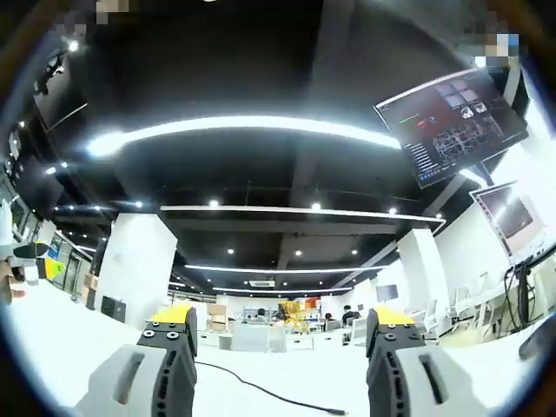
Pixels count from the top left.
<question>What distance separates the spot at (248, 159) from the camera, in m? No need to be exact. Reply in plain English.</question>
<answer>2.5 m.</answer>
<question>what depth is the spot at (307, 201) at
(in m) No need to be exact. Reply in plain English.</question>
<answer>About 3.3 m from the camera.</answer>
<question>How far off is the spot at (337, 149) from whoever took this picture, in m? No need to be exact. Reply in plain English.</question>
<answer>I'd estimate 2.3 m.</answer>
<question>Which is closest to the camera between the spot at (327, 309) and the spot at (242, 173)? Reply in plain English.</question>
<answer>The spot at (242, 173) is closest.</answer>
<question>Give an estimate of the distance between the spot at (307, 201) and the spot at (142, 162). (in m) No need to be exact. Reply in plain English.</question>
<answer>Around 3.1 m.</answer>
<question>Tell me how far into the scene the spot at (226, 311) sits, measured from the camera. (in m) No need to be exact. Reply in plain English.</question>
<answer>Depth: 2.8 m.</answer>
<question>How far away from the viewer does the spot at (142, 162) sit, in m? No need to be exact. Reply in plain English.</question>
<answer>About 2.4 m from the camera.</answer>
